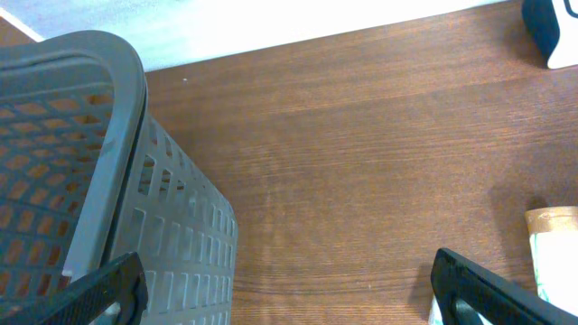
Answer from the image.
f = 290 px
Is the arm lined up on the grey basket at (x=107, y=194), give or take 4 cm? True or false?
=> false
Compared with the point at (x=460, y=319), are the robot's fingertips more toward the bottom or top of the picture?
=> top
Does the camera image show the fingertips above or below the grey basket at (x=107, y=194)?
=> below
